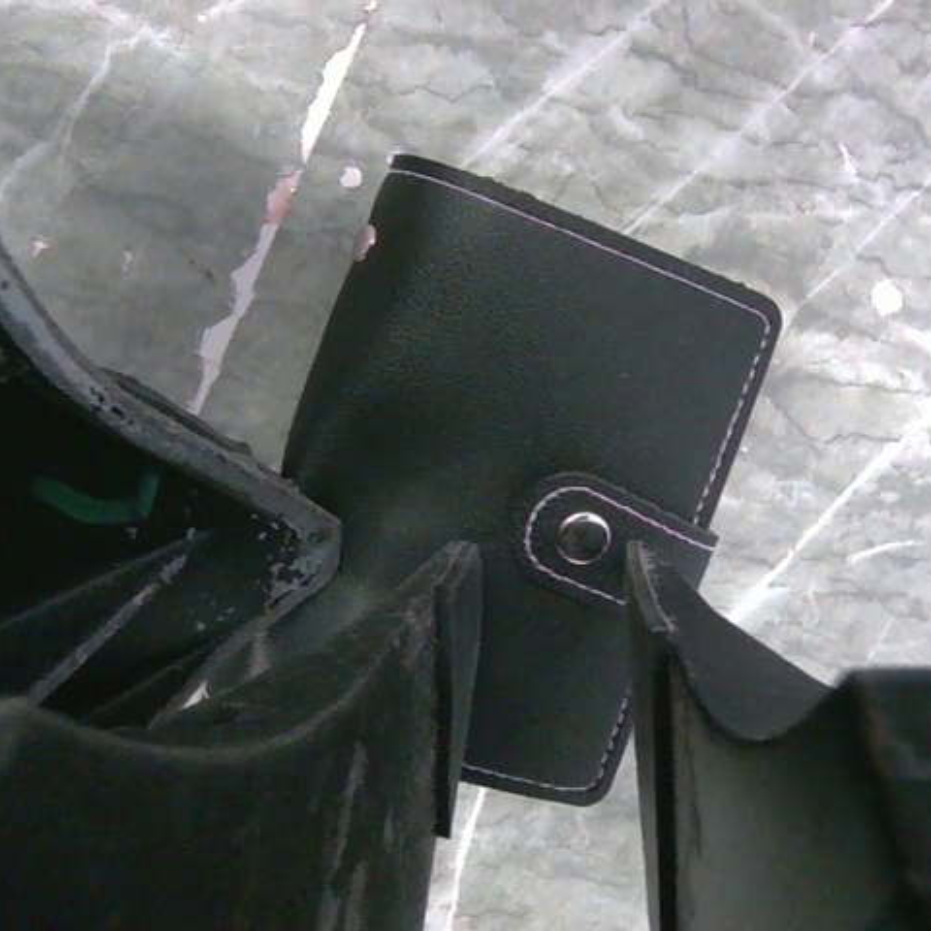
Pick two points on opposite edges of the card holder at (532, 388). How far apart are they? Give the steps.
Actual size ≈ 7.8 cm
Opposite edges: (300, 411), (705, 568)
Size in pixels = √((705 − 300)² + (568 − 411)²) = 434 px
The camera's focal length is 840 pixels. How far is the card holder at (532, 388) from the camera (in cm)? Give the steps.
Depth = focal length × actual size ÷ size in pixels = 840 × 7.8 ÷ 434 = 15.1 cm
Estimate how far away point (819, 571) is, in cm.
19.0
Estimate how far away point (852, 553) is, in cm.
19.1
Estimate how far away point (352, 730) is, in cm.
7.0
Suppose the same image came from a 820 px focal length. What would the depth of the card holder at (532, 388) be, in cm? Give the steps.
Depth = focal length × actual size ÷ size in pixels = 820 × 7.8 ÷ 434 = 14.7 cm
